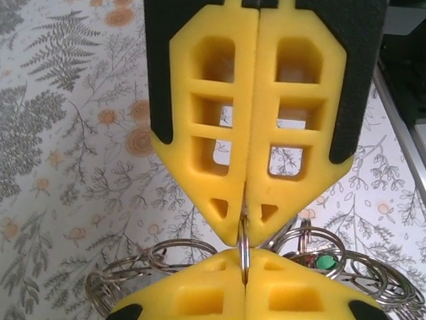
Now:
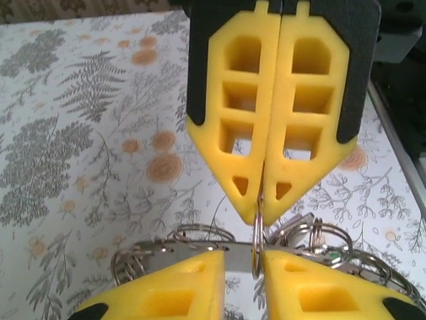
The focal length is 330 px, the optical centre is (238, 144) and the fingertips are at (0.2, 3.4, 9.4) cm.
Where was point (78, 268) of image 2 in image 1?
[54, 250]
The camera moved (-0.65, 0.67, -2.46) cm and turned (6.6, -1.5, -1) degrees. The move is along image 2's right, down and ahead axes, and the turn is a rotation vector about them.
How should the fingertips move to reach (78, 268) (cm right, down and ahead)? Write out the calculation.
Match in image 1: (54, 250)
Lens distortion: small
Without the rotation = (54, 250) rotated by (-6.6, 1.5, 1) degrees = (55, 288)
Shift in x = 55 - 78 = -23 px
Pixels from centre = 55 - 238 = -183 px
Depth = (focal length * move right - pixels from centre * move ahead) / shift = (330 * (-0.65) - (-183) * (-2.46)) / (-23) = (-214.5 - 450.18) / (-23) = -664.68 / (-23) = 28.9 cm
Right of the camera ≈ -14.2 cm
Down from the camera ≈ 11.0 cm
From the fingertips = (right, down, depth) - fingertips = (-14.2, 11.0, 28.9) - (0.2, 3.4, 9.4) = (-14.4, 7.6, 19.5) cm
Is that point where the fingertips would close? no
